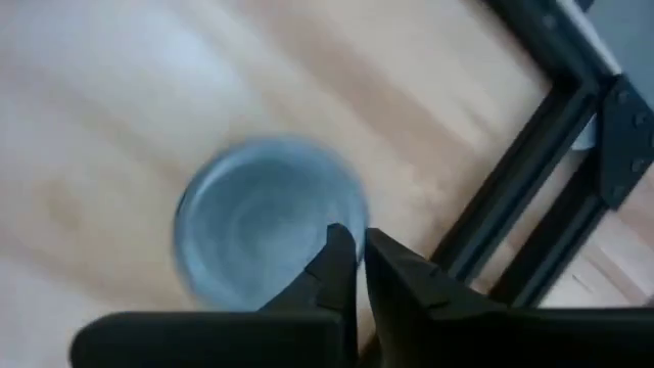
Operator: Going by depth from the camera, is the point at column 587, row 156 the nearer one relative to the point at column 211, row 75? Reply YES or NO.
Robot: NO.
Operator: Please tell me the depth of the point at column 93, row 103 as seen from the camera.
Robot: Roughly 144 mm from the viewpoint.
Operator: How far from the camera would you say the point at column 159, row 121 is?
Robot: 152 mm.
